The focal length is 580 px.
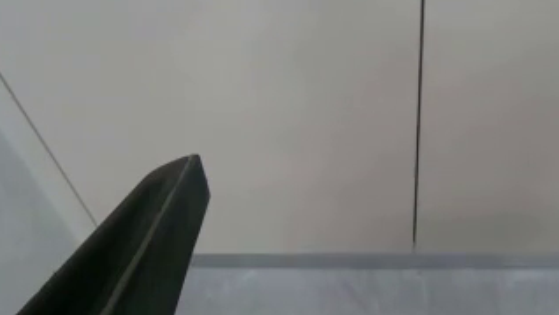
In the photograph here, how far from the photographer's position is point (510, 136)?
0.55 m

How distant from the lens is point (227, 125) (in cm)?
57.8

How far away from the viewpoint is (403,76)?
51.4cm

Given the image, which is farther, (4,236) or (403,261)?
(403,261)

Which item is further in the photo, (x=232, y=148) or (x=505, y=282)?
(x=505, y=282)

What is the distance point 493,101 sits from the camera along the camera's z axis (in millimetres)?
522

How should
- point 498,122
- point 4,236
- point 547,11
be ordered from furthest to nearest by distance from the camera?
point 4,236 > point 498,122 > point 547,11

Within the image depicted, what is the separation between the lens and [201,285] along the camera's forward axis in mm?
820

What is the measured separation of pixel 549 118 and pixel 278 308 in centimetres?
43.9

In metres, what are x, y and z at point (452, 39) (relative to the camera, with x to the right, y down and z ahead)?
(0.148, -0.101, 0.481)

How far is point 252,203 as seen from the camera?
2.165 feet

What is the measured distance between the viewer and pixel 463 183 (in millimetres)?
608

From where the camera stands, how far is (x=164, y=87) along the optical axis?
551 mm

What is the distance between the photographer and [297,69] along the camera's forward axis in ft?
1.71

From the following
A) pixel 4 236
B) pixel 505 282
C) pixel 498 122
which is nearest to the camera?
pixel 498 122

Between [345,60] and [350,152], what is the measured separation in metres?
0.11

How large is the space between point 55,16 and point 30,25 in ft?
0.08

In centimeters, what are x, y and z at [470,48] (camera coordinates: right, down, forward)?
(16.5, -9.5, 48.4)

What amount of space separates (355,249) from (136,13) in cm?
37.6

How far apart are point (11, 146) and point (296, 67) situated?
1.024ft

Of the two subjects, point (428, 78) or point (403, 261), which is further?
point (403, 261)

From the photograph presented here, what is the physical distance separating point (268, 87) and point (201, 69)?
0.06 metres

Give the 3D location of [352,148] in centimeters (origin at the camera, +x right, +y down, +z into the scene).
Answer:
(7.6, -0.9, 58.4)
